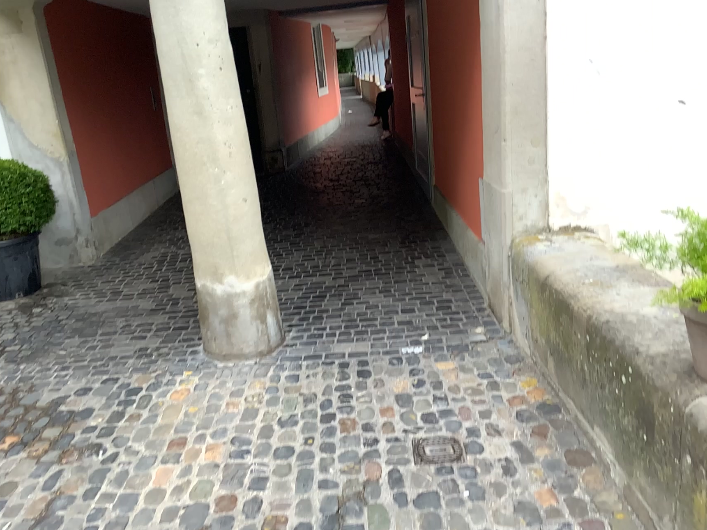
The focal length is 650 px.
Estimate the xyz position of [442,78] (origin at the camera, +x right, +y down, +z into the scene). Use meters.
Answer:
(0.67, -1.41, 4.98)

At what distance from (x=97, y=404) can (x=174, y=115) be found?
1493 millimetres

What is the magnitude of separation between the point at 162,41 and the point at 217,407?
176 cm

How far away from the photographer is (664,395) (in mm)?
1875

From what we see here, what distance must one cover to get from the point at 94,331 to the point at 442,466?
8.76 feet

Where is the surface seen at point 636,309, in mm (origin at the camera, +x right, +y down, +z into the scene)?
(1073, 169, 2484)

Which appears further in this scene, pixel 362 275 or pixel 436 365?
pixel 362 275

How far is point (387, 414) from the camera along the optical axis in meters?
3.00

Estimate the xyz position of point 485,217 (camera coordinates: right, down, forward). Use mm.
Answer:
(731, -264, 3629)

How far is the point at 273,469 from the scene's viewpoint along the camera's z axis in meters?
2.64

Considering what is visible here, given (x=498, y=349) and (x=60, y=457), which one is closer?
(x=60, y=457)

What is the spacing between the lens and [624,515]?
2.13m

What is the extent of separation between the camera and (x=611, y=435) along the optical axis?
220cm

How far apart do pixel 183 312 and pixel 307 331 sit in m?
0.97

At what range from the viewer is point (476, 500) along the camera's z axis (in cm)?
238

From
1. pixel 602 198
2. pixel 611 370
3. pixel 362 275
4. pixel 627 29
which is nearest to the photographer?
pixel 611 370

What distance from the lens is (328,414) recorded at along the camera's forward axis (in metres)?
3.04

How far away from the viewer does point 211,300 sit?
341 centimetres

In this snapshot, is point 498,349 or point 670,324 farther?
point 498,349

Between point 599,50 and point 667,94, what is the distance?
40 cm

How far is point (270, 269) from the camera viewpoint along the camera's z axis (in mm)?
3558

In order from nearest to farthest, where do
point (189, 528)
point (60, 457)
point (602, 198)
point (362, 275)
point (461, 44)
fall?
point (189, 528), point (60, 457), point (602, 198), point (461, 44), point (362, 275)

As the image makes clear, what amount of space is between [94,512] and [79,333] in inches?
79.6
